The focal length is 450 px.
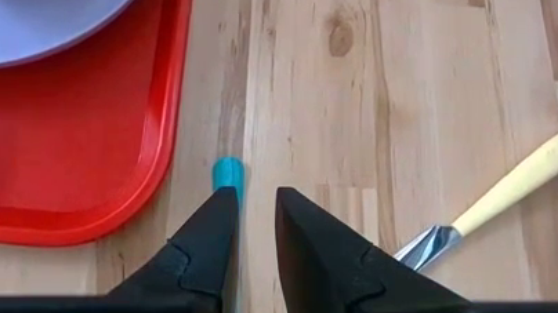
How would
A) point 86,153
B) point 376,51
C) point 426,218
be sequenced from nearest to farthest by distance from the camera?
point 86,153
point 426,218
point 376,51

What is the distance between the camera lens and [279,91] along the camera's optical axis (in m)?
0.31

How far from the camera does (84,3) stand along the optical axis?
0.950ft

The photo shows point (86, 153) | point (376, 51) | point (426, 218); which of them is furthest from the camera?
point (376, 51)

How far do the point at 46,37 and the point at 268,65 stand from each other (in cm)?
15.2

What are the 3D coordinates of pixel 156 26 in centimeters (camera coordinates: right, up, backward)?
(-8.6, 9.1, -30.2)

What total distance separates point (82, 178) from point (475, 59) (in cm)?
28.4

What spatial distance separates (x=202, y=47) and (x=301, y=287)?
250mm

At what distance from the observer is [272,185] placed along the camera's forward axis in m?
0.29

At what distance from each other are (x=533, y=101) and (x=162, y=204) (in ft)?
0.87

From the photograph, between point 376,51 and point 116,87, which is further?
point 376,51

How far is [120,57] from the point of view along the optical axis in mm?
293

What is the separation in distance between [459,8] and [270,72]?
0.506ft

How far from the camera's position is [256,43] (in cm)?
31.4

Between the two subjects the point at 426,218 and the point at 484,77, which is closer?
the point at 426,218

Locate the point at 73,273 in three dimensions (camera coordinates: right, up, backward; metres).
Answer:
(-0.121, -0.070, -0.255)

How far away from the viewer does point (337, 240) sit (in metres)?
0.08

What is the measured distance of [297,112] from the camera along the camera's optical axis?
305 millimetres

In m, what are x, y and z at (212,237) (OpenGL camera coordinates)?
(-0.012, -0.014, -0.078)

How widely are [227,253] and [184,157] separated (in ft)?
0.71

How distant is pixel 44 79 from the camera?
28.0 centimetres

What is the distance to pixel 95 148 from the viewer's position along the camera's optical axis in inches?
10.77
